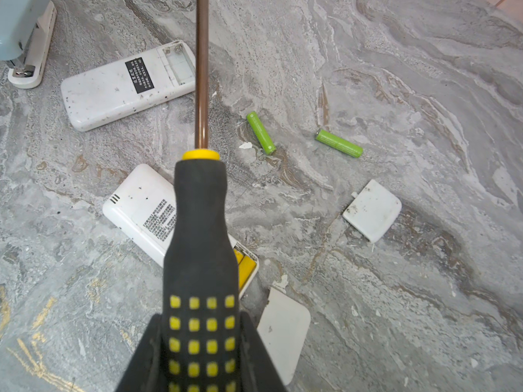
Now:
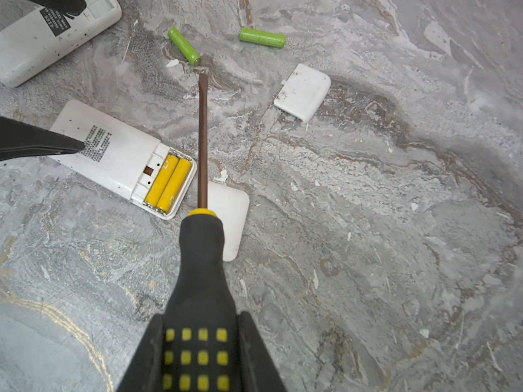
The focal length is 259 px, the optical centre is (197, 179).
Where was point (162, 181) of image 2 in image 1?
hidden
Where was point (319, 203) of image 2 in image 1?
[379, 336]
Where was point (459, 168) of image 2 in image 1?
[520, 331]
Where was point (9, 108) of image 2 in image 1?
[73, 151]
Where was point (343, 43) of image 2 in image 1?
[415, 168]
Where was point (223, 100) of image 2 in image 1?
[292, 198]
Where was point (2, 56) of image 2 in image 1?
[79, 100]
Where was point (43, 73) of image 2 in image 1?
[114, 123]
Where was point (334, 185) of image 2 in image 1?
[395, 319]
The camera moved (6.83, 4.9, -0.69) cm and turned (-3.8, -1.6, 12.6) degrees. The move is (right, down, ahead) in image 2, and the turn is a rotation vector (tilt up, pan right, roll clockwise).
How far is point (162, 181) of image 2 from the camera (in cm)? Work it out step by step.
Same point in image 1: hidden, so can't triangulate
Estimated depth ≈ 20.9 cm
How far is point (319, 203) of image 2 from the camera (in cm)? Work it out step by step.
Same point in image 1: (379, 336)
Lens distortion: small, but non-square pixels can throw off triangulation
Estimated depth ≈ 21.1 cm
